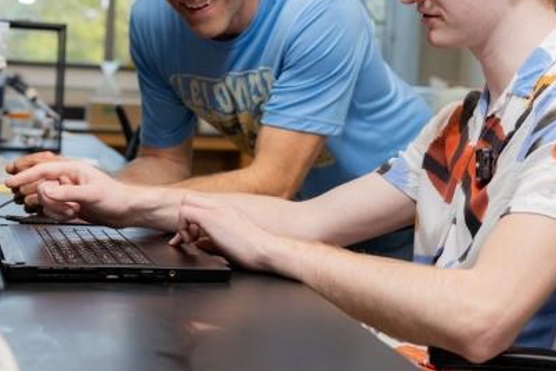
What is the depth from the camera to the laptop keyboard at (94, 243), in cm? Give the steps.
Edges: (43, 248), (144, 251)
Real size across the view ≈ 11.9 cm
Apparent size = √((144 - 43)² + (251 - 248)²) = 101 px
Focal length ≈ 1020 px
Depth = focal length × real size / apparent size = 1020 × 11.9 / 101 = 120.2 cm
